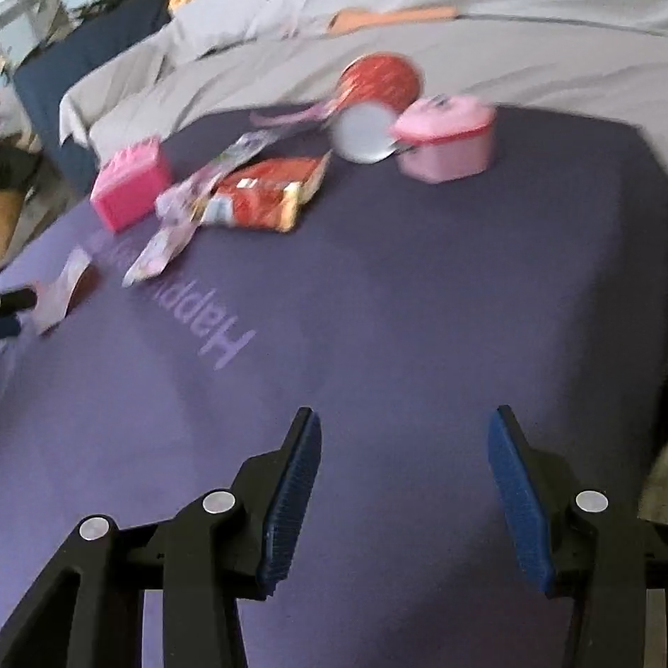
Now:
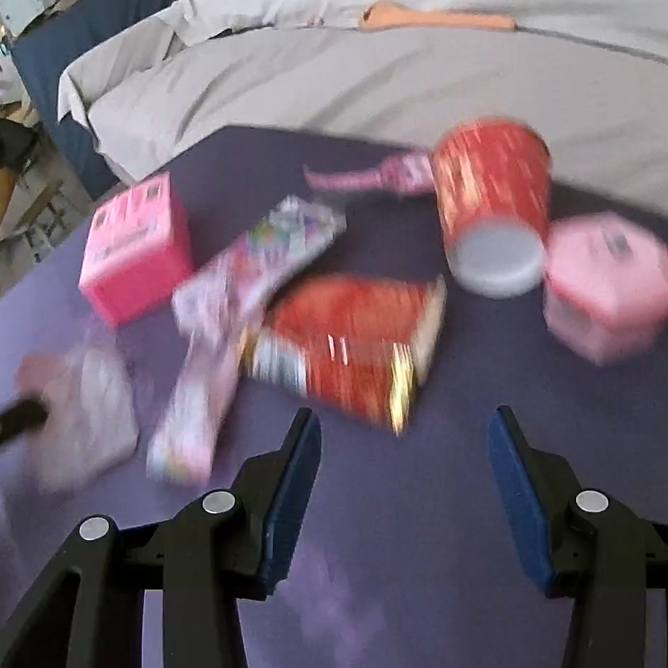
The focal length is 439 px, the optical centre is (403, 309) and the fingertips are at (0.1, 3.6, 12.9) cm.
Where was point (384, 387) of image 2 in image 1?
[278, 205]
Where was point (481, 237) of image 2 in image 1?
[352, 120]
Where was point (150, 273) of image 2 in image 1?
[141, 189]
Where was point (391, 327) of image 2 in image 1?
[290, 176]
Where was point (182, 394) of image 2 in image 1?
[153, 241]
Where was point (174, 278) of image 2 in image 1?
[157, 191]
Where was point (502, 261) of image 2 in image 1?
[370, 135]
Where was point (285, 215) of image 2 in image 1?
[238, 145]
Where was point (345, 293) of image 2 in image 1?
[266, 165]
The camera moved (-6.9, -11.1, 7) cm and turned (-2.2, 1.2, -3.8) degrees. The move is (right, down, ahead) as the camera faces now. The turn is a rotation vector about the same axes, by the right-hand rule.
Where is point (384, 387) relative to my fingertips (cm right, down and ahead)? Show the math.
Match in image 1: (278, 205)
Lens distortion: small
With the camera's turn undone = (278, 205) rotated by (2.2, -1.2, 3.8) degrees = (275, 178)
Parallax in y = 178 − 387 = -209 px
Pixels from centre = 178 − 309 = -131 px
Depth = (focal length × move down − pixels from centre × move ahead) / parallax = (439 × (-11.1) − (-131) × 7) / (-209) = (-4872.9 − (-917)) / (-209) = -3955.9 / (-209) = 18.9 cm
Right of the camera = (x − centre x) × depth / focal length = (384 − 403) × 18.9 / 439 = -0.8 cm
Down from the camera = (y − centre y) × depth / focal length = (387 − 309) × 18.9 / 439 = 3.4 cm
Offset = (right, down, depth) − fingertips = (-0.8, 3.4, 18.9) − (0.1, 3.6, 12.9) = (-0.9, -0.2, 6.0) cm
Would the fingertips close on that exact spot? no
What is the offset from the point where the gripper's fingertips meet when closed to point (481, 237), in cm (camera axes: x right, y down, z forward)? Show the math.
Match in image 1: (352, 120)
Lens distortion: too large to triangulate
Depth ≈ 20.4 cm
Right of the camera = (x − centre x) × depth / focal length = (481 − 403) × 20.4 / 439 = 3.6 cm
Down from the camera = (y − centre y) × depth / focal length = (237 − 309) × 20.4 / 439 = -3.3 cm
Offset = (right, down, depth) − fingertips = (3.6, -3.3, 20.4) − (0.1, 3.6, 12.9) = (3.5, -6.9, 7.5) cm
Would the fingertips close on that exact spot? no
